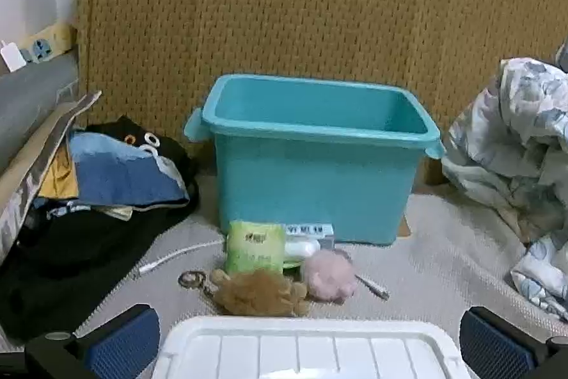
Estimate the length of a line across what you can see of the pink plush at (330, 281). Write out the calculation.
True size ≈ 5.8 cm
Edges: (319, 249), (339, 303)
Size in pixels = sqrt((339 - 319)^2 + (303 - 249)^2) = 58 px
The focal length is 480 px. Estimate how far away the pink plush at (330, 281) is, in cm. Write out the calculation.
Distance from the camera = focal length * true size / size in pixels = 480 * 5.8 / 58 = 48.0 cm
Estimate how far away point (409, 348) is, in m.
0.41
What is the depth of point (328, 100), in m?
0.65
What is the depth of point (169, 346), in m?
0.38
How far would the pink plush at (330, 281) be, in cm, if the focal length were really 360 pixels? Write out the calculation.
Distance from the camera = focal length * true size / size in pixels = 360 * 5.8 / 58 = 36.0 cm
